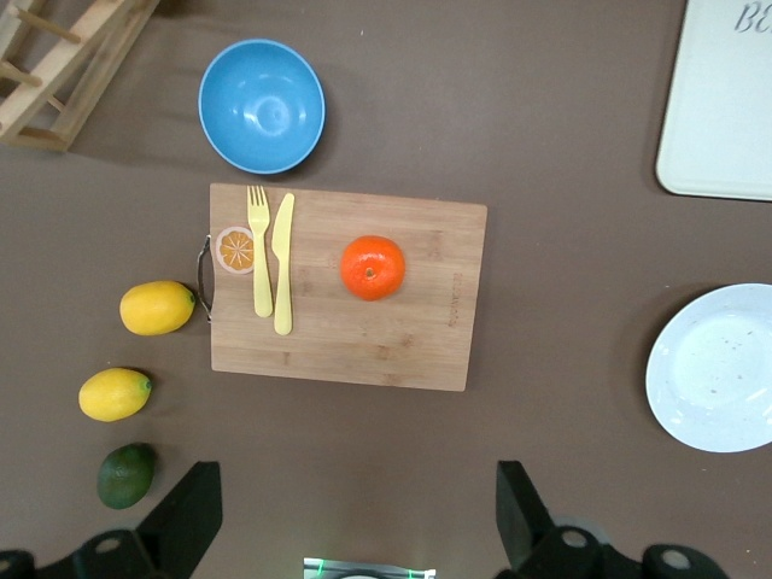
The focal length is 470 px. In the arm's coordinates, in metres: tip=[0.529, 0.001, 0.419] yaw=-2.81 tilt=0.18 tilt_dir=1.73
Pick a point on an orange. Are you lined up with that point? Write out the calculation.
Orange: at (374, 259)
Where the gripper would land: (390, 264)
Gap right in the picture ≈ -0.017 m
Gap up in the picture ≈ 0.005 m
Picture right, in the arm's axes = (cos(yaw), sin(yaw)) = (cos(-2.81), sin(-2.81)) = (-0.946, -0.326)
Picture up, in the arm's axes = (-sin(yaw), cos(yaw)) = (0.326, -0.946)
Move = gap right × picture right + gap up × picture up = -0.017 × (-0.946, -0.326) + 0.005 × (0.326, -0.946) = (0.018, 0.001) m
Target = tip + move = (0.529, 0.001) + (0.018, 0.001) = (0.547, 0.002) m
Length of the move = √(0.018² + 0.001²) = 0.018 m
Lined up (within 0.02 m)? 0.018 < 0.02, so yes
